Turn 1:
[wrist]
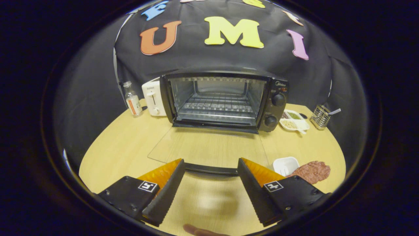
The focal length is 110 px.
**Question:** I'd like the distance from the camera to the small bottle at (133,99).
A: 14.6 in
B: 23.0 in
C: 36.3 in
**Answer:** A

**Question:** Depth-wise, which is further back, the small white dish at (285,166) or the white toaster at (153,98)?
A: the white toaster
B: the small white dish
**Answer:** A

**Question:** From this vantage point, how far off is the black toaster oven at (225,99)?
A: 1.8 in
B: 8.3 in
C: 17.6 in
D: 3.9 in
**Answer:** C

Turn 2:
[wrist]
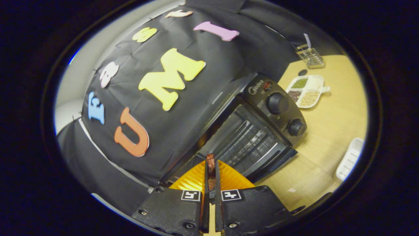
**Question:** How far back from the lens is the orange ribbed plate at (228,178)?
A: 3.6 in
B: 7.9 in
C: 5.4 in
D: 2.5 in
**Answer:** A

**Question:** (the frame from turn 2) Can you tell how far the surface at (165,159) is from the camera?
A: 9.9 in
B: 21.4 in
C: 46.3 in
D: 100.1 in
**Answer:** B

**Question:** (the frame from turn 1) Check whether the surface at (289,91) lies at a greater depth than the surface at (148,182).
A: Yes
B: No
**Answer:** A

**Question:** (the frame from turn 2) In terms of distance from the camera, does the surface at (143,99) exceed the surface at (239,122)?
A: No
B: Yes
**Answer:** B

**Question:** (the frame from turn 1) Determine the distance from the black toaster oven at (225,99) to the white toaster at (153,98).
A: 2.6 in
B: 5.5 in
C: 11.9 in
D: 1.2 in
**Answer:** C

